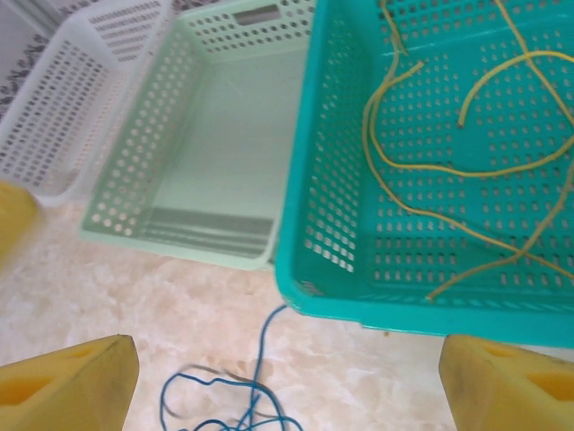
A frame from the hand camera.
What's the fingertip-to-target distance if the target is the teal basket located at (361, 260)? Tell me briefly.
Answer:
Around 23.7cm, I'd say.
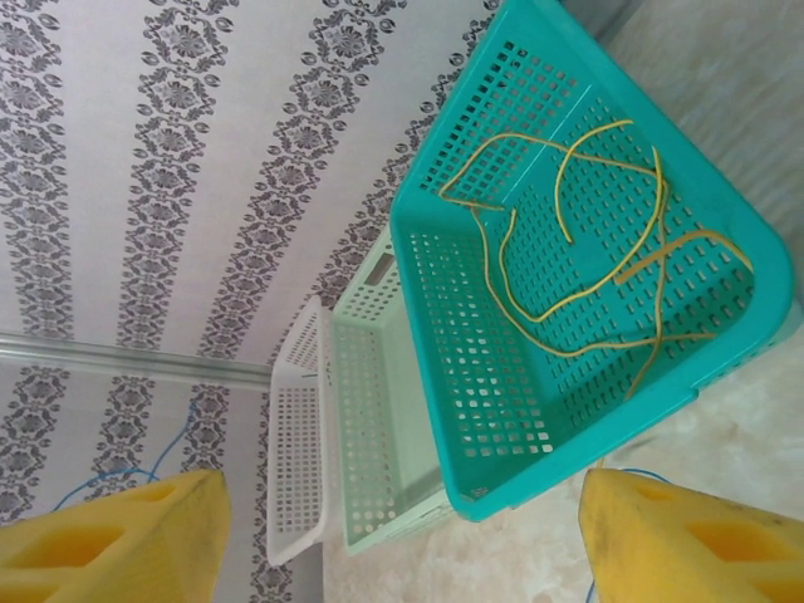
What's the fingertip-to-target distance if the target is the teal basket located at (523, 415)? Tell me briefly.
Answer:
Around 33.9cm, I'd say.
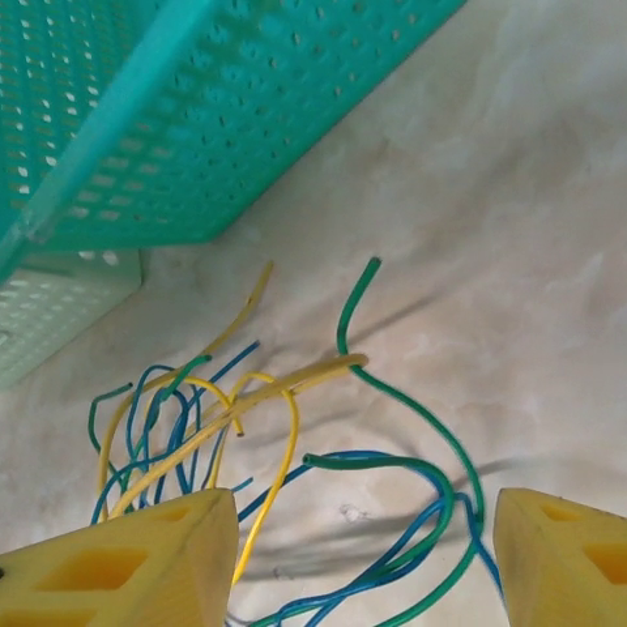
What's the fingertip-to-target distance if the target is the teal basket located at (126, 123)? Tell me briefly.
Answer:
Around 13.4cm, I'd say.
